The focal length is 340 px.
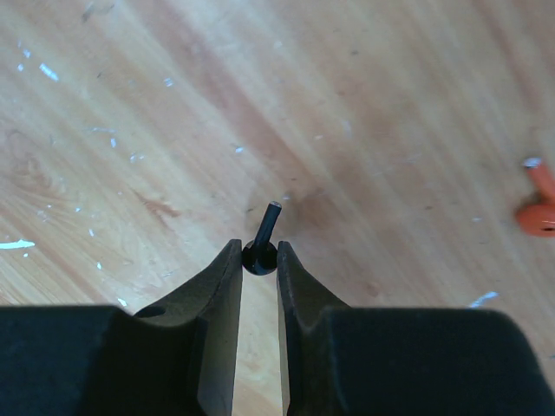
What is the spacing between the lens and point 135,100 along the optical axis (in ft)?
0.469

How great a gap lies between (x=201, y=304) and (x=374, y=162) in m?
0.092

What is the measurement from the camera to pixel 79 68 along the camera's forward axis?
0.462ft

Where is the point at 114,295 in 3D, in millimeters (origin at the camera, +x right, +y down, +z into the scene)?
(-93, 52, 195)

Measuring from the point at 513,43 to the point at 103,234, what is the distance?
0.642 ft

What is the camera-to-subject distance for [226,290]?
9.7cm

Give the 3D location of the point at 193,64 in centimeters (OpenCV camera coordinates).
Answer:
(-3.2, -5.6, 13.3)

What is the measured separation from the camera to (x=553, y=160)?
0.127 m

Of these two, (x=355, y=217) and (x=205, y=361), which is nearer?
(x=205, y=361)

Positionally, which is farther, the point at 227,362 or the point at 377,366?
the point at 227,362

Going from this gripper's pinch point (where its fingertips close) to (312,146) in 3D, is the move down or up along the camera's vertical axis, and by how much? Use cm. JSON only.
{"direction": "up", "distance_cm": 4.4}

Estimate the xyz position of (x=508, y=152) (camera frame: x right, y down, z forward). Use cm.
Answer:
(9.0, -2.0, 12.9)

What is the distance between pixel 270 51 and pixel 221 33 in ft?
0.064

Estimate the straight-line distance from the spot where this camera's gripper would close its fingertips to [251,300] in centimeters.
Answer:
4.4

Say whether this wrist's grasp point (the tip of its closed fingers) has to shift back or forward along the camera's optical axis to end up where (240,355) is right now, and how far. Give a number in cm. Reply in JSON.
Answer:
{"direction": "forward", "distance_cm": 5.1}

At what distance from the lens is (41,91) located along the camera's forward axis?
0.148m

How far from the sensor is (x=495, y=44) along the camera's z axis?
0.376 ft

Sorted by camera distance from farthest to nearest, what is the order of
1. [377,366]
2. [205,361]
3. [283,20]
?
[283,20], [205,361], [377,366]

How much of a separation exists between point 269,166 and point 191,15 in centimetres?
6.5

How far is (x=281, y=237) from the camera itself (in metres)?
0.160

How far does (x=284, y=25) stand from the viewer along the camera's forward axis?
12.2 cm

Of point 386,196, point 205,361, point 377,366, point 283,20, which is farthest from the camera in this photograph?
point 386,196

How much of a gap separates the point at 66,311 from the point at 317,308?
55mm

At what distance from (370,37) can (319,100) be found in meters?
0.028

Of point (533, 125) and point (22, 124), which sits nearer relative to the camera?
point (533, 125)

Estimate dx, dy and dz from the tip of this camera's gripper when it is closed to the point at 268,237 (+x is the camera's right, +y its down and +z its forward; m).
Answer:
(0.004, -0.006, -0.005)

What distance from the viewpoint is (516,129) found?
12.5cm
